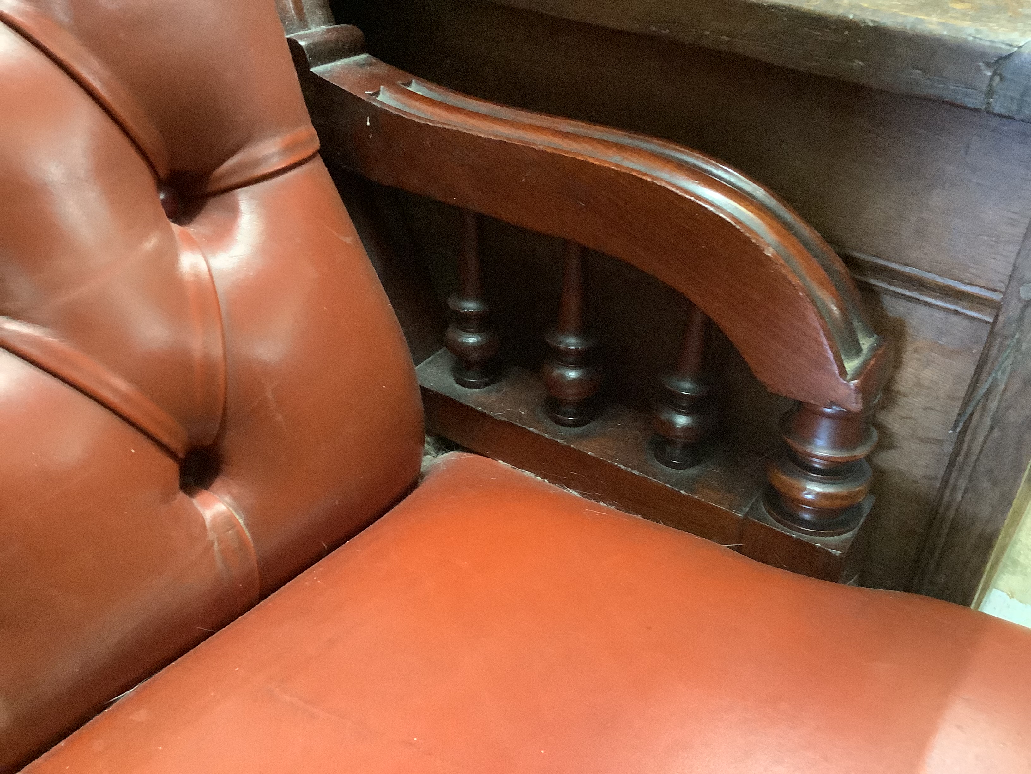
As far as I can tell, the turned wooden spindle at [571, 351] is 87.7 cm from the camera.
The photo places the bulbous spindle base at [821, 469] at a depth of 77.1 cm.
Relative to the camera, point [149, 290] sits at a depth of 68.0 cm.
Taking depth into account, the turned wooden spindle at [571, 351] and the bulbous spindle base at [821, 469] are 19.6 cm apart.
